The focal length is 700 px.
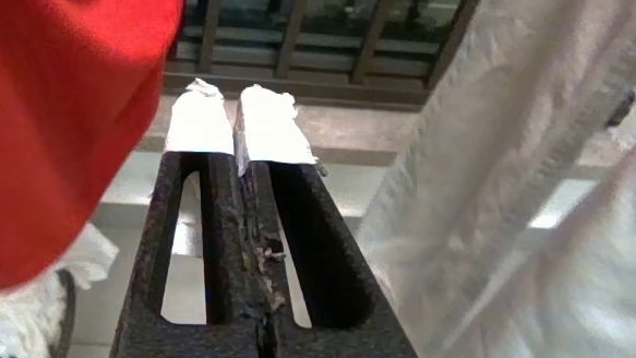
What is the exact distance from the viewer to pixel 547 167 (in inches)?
23.10

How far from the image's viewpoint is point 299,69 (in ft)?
3.884

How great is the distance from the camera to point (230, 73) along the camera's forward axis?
111.8cm

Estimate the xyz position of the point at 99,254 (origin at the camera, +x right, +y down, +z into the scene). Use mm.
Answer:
(-263, 93, 829)

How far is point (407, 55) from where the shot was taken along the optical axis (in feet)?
3.943

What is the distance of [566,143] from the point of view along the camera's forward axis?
568mm

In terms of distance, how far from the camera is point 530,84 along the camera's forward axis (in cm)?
62.1

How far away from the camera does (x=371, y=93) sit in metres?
1.202

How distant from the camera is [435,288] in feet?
2.431

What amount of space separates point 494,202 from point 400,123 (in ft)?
1.872

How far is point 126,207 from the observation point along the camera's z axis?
3.693ft

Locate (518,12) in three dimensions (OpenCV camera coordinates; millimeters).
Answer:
(159, -137, 617)

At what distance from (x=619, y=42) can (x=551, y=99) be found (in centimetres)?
7.3

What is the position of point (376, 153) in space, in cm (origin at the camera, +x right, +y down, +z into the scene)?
(8.6, -4.2, 116.7)
